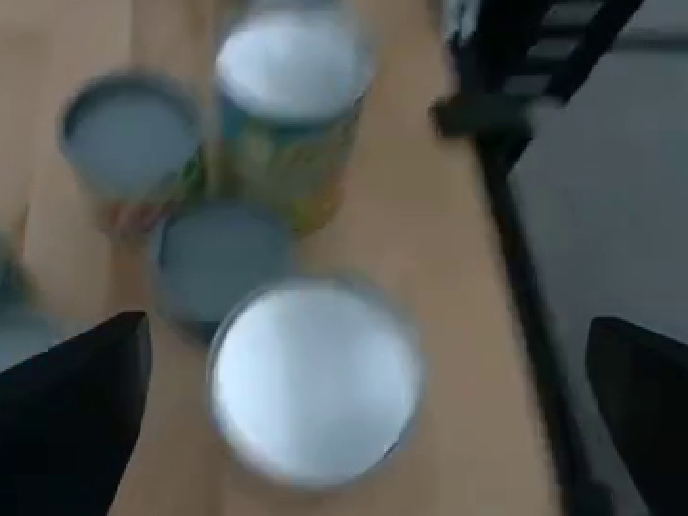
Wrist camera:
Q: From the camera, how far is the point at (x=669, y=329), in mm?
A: 1221 mm
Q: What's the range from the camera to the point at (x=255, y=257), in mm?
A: 284 mm
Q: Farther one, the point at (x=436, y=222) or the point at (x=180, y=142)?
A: the point at (x=436, y=222)
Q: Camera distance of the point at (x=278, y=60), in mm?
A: 246 mm
